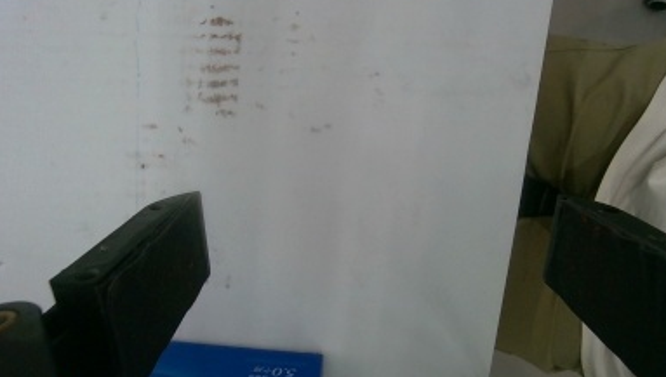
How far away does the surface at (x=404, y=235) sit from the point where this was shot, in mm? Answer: Looking through the camera, the surface at (x=404, y=235) is about 302 mm away.
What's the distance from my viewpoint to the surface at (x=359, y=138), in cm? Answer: The surface at (x=359, y=138) sits 29.2 cm from the camera.
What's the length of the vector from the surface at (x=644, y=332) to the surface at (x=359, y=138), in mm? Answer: The real-world distance between the surface at (x=644, y=332) and the surface at (x=359, y=138) is approximately 236 mm.
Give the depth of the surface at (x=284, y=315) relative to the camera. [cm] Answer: The distance between the lens and the surface at (x=284, y=315) is 31.3 cm.
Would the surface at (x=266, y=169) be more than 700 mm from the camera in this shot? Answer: no
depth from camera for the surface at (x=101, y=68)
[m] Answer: The range from the camera to the surface at (x=101, y=68) is 0.287 m.
